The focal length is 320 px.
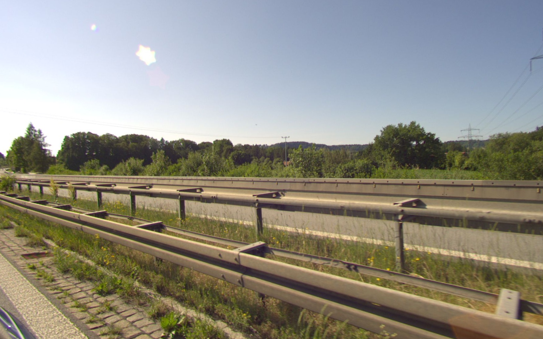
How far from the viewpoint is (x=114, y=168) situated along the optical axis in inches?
1675

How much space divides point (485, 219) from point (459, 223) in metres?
0.53

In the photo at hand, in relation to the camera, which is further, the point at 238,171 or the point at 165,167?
the point at 165,167

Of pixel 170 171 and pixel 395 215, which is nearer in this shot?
pixel 395 215

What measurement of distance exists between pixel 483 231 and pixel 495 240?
14.4 inches

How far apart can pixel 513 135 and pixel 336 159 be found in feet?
266

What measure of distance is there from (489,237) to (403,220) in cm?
80

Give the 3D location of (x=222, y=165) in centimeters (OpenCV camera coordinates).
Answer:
(-433, -32, 2859)

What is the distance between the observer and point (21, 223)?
8.45 m

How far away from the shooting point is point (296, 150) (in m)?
21.2

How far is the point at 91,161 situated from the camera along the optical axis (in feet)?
170

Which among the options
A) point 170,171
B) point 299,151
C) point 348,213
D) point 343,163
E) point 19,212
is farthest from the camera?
point 170,171

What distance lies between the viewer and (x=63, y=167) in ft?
208

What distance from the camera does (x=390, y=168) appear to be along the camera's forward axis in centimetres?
1924

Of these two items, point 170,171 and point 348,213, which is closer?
point 348,213

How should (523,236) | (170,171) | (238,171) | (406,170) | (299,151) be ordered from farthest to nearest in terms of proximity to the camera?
(170,171) → (238,171) → (299,151) → (406,170) → (523,236)

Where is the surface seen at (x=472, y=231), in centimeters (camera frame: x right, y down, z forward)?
(196, 59, 314)

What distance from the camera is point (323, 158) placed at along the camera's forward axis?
2177 centimetres

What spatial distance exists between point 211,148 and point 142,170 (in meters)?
16.9

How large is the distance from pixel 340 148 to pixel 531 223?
59.4 ft

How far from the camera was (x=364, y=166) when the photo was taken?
19.2m

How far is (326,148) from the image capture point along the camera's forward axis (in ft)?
67.9

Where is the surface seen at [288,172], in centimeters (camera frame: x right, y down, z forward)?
(114, 19, 2175)
